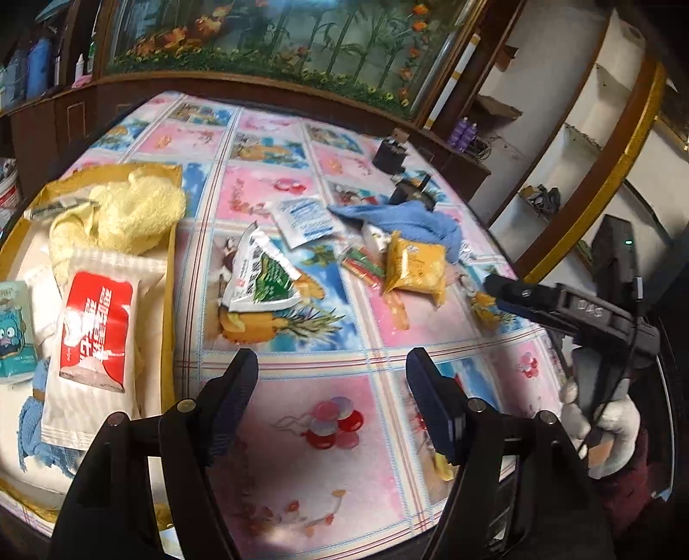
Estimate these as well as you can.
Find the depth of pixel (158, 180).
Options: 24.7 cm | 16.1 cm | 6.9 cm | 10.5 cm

16.1 cm

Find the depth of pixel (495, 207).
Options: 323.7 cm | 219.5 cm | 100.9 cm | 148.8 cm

148.8 cm

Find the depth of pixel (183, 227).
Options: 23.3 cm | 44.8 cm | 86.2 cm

23.3 cm

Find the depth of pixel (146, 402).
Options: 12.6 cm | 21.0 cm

12.6 cm

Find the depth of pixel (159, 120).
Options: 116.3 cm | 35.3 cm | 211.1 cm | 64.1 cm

35.3 cm

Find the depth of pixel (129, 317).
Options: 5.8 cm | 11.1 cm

11.1 cm

